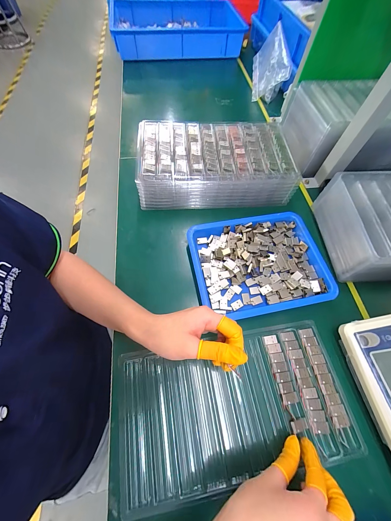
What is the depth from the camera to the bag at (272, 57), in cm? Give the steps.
Edges: (275, 25), (273, 99)
Real span across the view: about 20.6 cm
Span in pixels = sqrt((275 - 273)^2 + (99 - 25)^2) = 74 px
Focal length: about 210 px
Depth = focal length * real span / span in pixels = 210 * 20.6 / 74 = 58.5 cm
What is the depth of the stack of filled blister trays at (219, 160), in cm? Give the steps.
Edges: (135, 176), (301, 176)
Real span across the view: about 33.5 cm
Span in pixels = 301 - 135 = 166 px
Depth = focal length * real span / span in pixels = 210 * 33.5 / 166 = 42.4 cm
